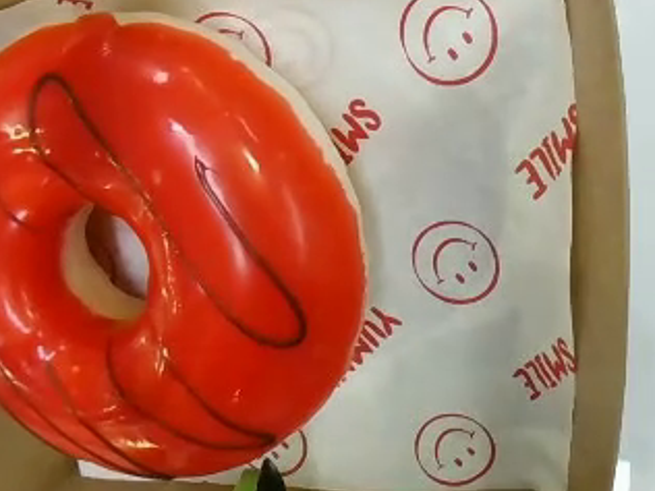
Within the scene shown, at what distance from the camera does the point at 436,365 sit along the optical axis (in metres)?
0.152

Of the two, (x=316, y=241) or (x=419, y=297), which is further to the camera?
(x=419, y=297)

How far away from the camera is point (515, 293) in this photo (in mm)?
140

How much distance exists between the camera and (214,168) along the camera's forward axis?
4.69 inches

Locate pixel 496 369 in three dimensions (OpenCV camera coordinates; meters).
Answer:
(0.034, 0.025, 0.148)

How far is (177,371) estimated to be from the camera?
5.10 inches

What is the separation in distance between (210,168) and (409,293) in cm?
5.0

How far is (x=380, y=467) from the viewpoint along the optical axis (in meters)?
0.164

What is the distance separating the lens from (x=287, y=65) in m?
0.138

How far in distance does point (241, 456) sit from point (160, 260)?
4.2 centimetres

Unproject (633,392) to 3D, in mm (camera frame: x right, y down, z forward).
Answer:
(63, 31, 144)

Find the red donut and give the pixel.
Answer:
(148, 268)

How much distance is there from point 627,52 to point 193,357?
94 mm

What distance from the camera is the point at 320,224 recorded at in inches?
4.83

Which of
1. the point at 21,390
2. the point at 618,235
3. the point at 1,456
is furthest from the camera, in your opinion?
the point at 1,456

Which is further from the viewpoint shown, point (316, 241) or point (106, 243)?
point (106, 243)

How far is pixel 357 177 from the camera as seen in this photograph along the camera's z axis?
143 mm
